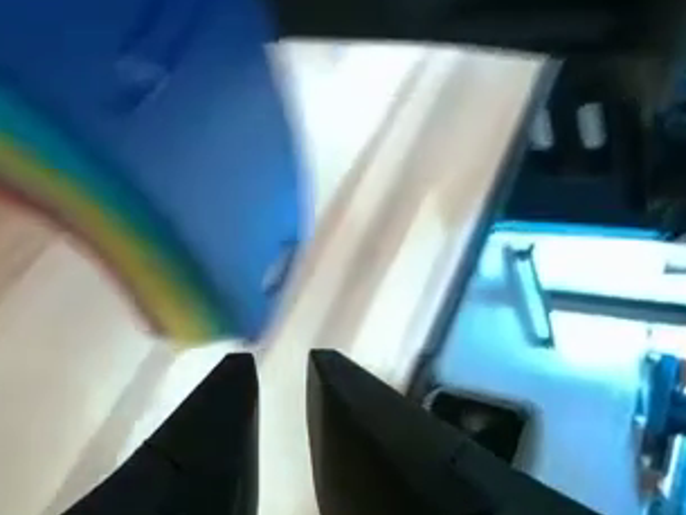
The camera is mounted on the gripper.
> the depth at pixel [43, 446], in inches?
6.1
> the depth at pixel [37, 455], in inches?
6.0
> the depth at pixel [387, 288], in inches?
12.8
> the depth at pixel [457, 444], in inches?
3.0
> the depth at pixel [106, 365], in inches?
6.7
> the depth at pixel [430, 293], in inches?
14.6
